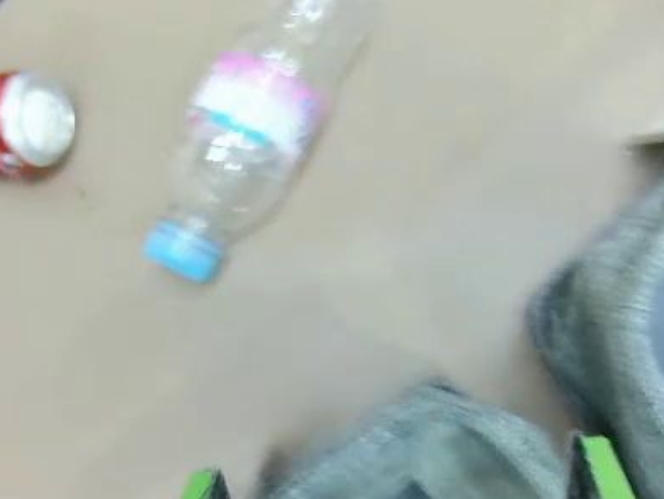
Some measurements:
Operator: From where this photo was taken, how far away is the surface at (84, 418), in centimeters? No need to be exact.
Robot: 27 centimeters
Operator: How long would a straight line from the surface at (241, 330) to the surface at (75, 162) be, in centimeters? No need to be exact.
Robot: 12 centimeters
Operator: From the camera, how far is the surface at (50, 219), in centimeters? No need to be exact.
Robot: 29 centimeters
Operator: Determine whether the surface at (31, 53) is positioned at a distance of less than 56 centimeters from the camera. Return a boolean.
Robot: True
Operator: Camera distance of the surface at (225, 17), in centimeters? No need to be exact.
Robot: 32 centimeters
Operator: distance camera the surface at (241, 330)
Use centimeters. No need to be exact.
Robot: 28 centimeters
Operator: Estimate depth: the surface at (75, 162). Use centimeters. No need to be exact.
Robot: 30 centimeters
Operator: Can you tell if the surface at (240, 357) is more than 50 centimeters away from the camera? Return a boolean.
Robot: False
